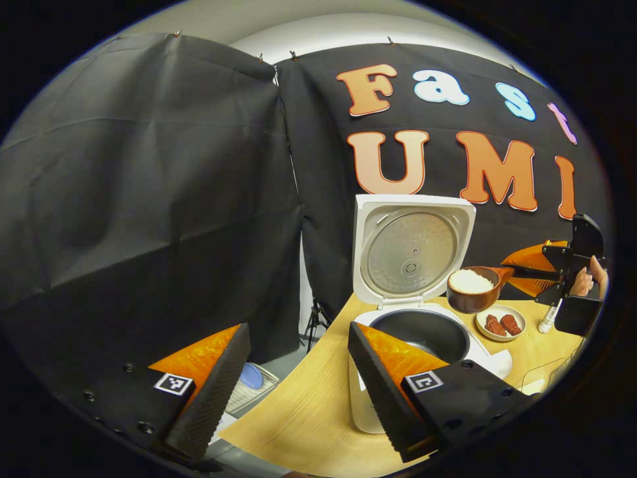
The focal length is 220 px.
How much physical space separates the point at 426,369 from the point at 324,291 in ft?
3.802

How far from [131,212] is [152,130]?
273mm

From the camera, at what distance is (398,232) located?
370mm

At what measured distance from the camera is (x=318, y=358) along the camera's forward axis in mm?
461

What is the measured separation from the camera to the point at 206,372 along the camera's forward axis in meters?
0.072

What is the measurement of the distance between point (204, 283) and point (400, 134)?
988mm

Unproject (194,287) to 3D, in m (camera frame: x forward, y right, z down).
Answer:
(0.560, -0.381, 0.170)

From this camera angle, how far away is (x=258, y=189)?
0.815 m

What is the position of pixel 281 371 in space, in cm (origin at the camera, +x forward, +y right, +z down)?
(109.2, -21.2, 95.7)

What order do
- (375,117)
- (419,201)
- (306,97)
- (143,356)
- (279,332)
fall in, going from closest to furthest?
(419,201), (143,356), (375,117), (306,97), (279,332)

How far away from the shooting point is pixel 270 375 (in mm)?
925

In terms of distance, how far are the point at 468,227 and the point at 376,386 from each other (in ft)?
1.279

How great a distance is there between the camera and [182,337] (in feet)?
1.675

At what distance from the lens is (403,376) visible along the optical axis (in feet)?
0.242

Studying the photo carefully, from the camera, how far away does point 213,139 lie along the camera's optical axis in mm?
577

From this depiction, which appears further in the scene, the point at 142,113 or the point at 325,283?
the point at 325,283

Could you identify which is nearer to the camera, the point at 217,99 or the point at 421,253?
the point at 421,253

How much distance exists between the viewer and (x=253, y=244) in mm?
812

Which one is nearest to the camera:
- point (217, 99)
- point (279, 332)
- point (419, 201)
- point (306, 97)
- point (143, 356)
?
point (419, 201)

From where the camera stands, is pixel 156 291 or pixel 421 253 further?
pixel 156 291

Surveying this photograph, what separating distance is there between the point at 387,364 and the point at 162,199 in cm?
60.9

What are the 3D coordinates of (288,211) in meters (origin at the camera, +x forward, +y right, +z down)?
(1.023, -0.146, -0.154)

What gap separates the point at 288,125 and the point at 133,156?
842mm
